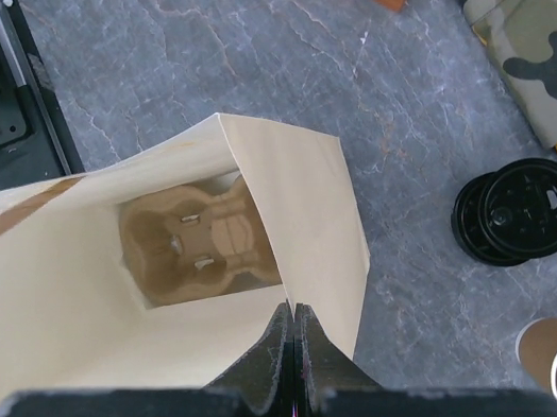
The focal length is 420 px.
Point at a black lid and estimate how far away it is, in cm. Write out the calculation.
Pixel: (533, 202)
Endpoints: (532, 159), (532, 257)
Span in pixels = 257 - 159 = 98 px
True span ≈ 8.7 cm
Distance from the camera = focal length * true span / span in pixels = 420 * 8.7 / 98 = 37.3 cm
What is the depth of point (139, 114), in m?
0.427
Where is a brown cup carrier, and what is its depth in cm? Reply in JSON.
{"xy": [188, 239], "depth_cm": 38.2}
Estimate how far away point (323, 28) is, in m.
0.415
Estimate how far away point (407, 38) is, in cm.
41.2
